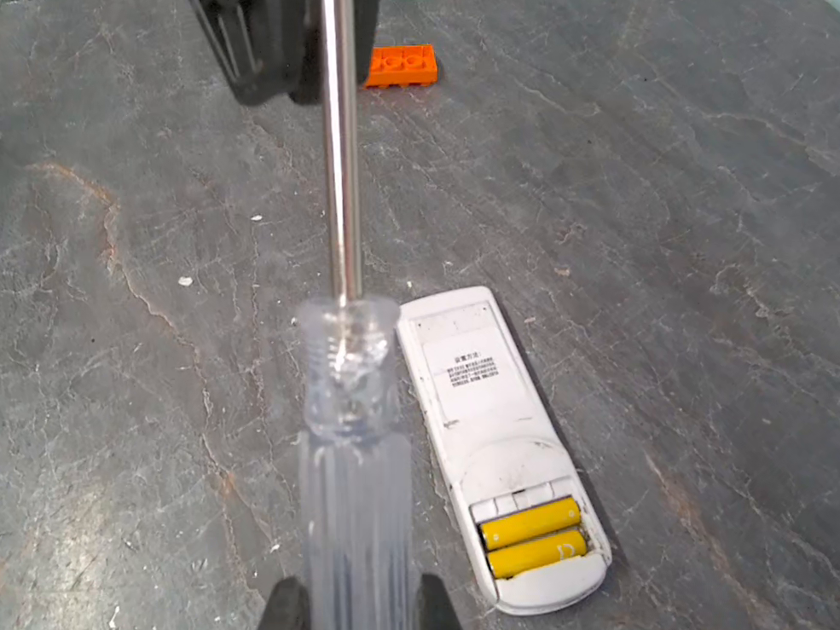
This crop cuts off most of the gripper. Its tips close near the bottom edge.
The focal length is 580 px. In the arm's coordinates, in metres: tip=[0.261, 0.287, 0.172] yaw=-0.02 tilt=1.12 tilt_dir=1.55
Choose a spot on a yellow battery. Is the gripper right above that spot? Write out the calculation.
Yellow battery: at (543, 551)
Where the gripper would land: (355, 620)
Error right in the image ≈ 0.078 m
Error up in the image ≈ 0.049 m
Image right, in the arm's axes = (cos(yaw), sin(yaw)) = (cos(-0.02), sin(-0.02)) = (1.000, -0.020)
Image up, in the arm's axes = (-sin(yaw), cos(yaw)) = (0.020, 1.000)
Move = error right × image right + error up × image up = 0.078 × (1.000, -0.020) + 0.049 × (0.020, 1.000) = (0.079, 0.047) m
Target = tip + move = (0.261, 0.287) + (0.079, 0.047) = (0.340, 0.334) m
Distance to move = √(0.079² + 0.047²) = 0.092 m
Lined up (within 0.02 m)? 0.092 ≥ 0.02, so no
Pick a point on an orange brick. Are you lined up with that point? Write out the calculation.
Orange brick: at (402, 65)
Where the gripper would land: (355, 620)
Error right in the image ≈ 0.034 m
Error up in the image ≈ 0.375 m
Image right, in the arm's axes = (cos(yaw), sin(yaw)) = (cos(-0.02), sin(-0.02)) = (1.000, -0.020)
Image up, in the arm's axes = (-sin(yaw), cos(yaw)) = (0.020, 1.000)
Move = error right × image right + error up × image up = 0.034 × (1.000, -0.020) + 0.375 × (0.020, 1.000) = (0.042, 0.374) m
Target = tip + move = (0.261, 0.287) + (0.042, 0.374) = (0.303, 0.661) m
Distance to move = √(0.042² + 0.374²) = 0.376 m
Lined up (within 0.02 m)? 0.376 ≥ 0.02, so no
